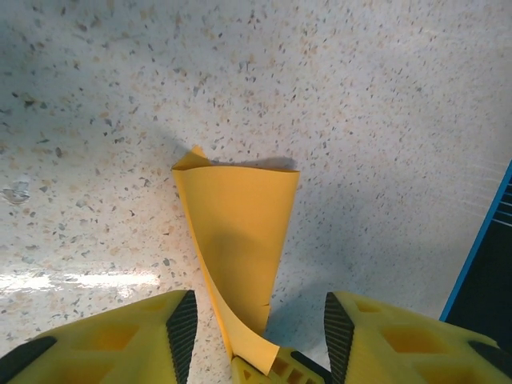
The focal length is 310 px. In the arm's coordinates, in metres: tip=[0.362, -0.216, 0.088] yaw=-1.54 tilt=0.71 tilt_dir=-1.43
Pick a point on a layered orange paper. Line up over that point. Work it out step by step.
Layered orange paper: pixel (237, 207)
Going straight down, the gripper lands at: (156, 215)
Error right in the image ≈ 0.046 m
Error up in the image ≈ -0.008 m (measured in the arm's xy plane; from this camera angle, the point appears above the landing spot)
Image right, in the arm's axes = (cos(yaw), sin(yaw)) = (cos(-1.54), sin(-1.54)) = (0.031, -1.000)
Image up, in the arm's axes = (-sin(yaw), cos(yaw)) = (1.000, 0.031)
Move = error right · image right + error up · image up = 0.046 · (0.031, -1.000) + (-0.008) · (1.000, 0.031) = (-0.007, -0.046) m
Target = tip + move = (0.362, -0.216) + (-0.007, -0.046) = (0.355, -0.262) m
Length of the move = √((-0.007)² + (-0.046)²) = 0.047 m
Already lined up (within 0.02 m)? 0.047 ≥ 0.02, so no
